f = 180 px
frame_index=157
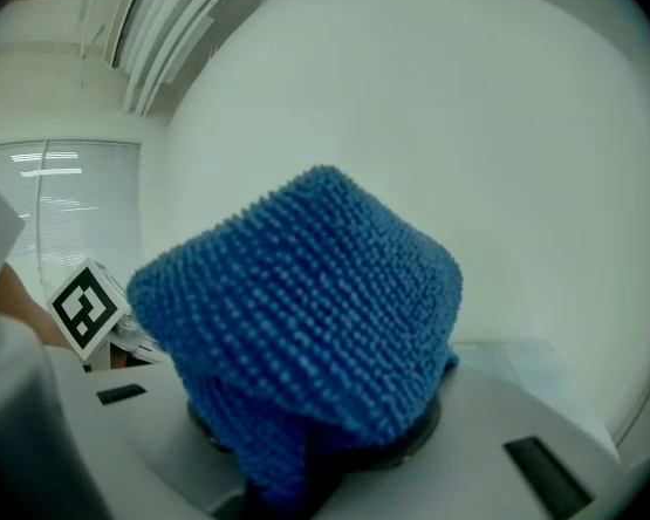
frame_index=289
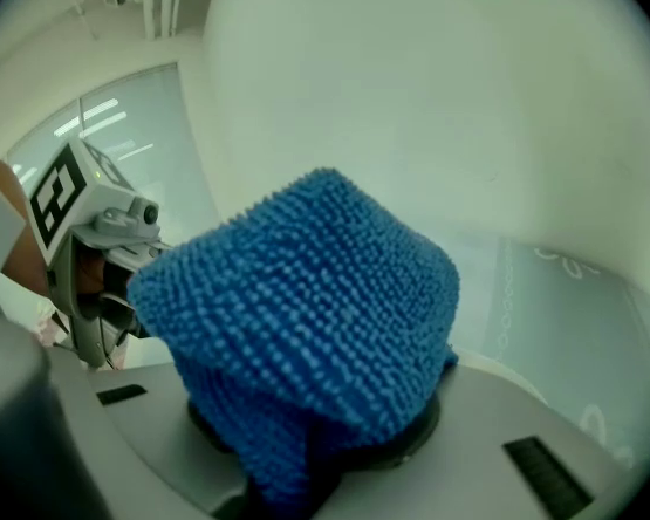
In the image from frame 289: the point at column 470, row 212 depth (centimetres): 29.8
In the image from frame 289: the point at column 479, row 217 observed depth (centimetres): 28.7
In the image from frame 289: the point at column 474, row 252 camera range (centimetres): 31.7
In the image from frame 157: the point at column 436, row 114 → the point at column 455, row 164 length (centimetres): 13.5
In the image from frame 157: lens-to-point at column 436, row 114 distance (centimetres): 30.6
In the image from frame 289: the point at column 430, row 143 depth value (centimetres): 29.3
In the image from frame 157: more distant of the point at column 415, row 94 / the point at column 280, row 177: point at column 280, row 177
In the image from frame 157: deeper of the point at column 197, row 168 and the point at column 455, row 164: point at column 197, row 168
